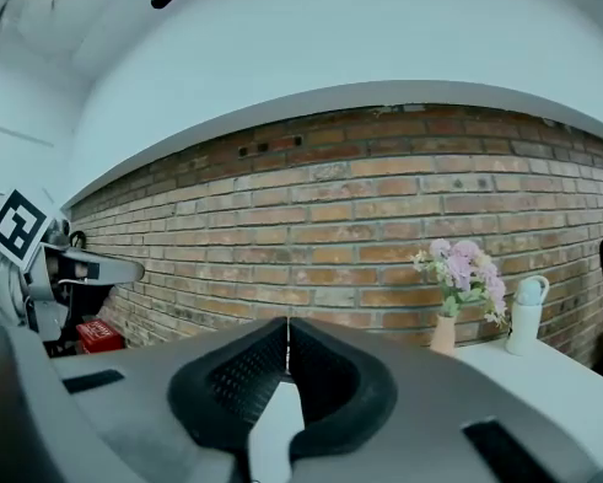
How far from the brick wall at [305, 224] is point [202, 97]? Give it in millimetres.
527 mm
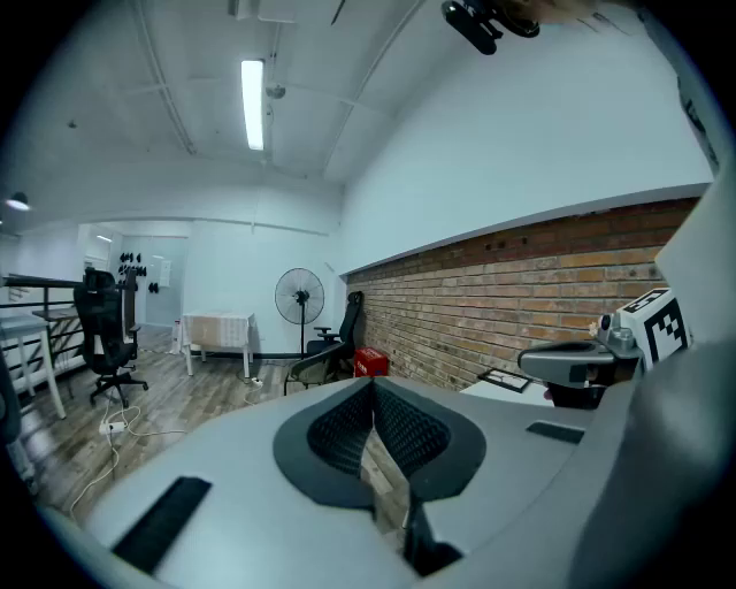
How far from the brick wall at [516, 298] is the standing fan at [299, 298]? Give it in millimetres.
2289 mm
